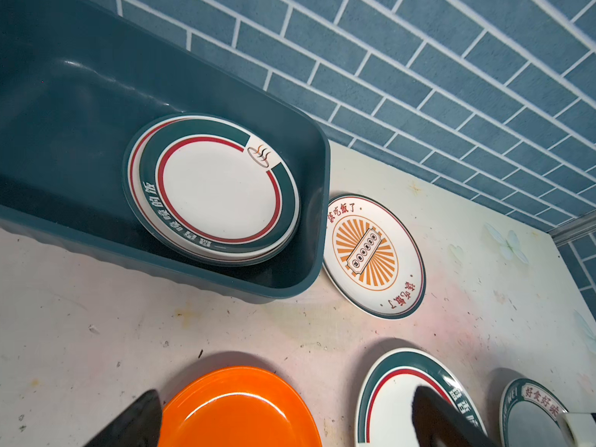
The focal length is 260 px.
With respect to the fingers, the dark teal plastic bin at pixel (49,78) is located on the left.
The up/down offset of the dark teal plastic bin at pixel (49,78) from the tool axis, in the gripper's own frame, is 12 centimetres up.
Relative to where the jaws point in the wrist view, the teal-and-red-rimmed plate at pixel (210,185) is 2 centimetres up.
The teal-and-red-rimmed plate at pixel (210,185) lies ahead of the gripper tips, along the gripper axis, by 24 centimetres.
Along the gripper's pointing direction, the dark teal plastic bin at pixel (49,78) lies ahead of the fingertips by 29 centimetres.
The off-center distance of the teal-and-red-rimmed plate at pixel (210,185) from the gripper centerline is 8 centimetres to the left.
